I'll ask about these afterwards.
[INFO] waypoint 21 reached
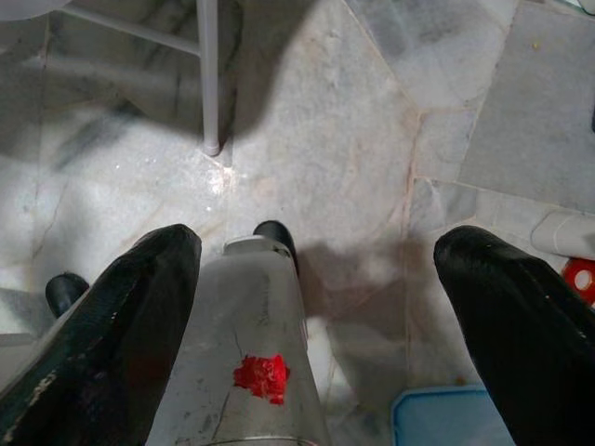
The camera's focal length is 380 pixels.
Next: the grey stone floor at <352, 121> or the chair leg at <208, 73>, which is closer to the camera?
the chair leg
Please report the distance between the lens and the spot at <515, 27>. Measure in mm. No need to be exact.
611 mm
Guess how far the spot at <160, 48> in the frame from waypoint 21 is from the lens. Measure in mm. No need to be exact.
579 mm
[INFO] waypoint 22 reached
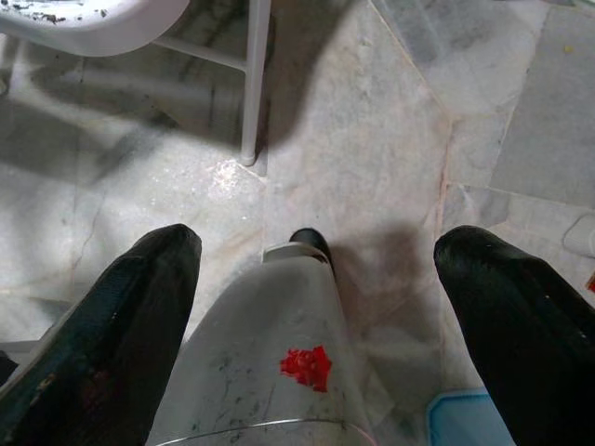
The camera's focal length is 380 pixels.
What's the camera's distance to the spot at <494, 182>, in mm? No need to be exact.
615 mm
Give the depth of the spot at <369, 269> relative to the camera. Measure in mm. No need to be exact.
616 mm
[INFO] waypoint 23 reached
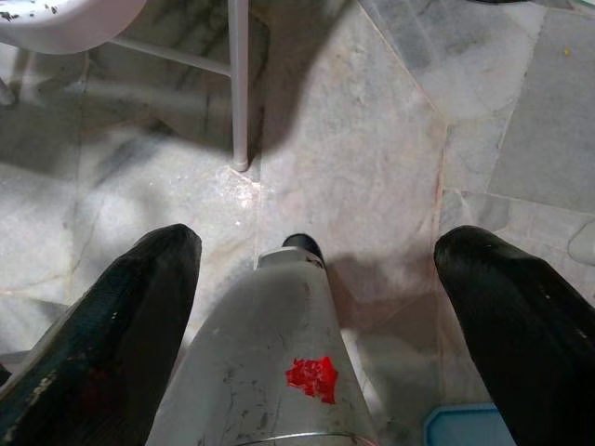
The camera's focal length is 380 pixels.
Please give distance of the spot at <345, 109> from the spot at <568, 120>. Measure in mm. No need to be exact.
358 mm
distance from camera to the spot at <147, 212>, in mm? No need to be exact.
610 mm
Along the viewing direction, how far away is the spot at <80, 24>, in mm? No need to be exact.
211 mm
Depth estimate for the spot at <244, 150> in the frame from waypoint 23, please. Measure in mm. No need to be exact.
556 mm
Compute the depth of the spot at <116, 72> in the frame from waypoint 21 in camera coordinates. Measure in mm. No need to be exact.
578 mm
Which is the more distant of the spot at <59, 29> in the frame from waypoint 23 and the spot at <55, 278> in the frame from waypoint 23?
the spot at <55, 278> in the frame from waypoint 23
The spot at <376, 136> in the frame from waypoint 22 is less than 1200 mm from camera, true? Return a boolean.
true
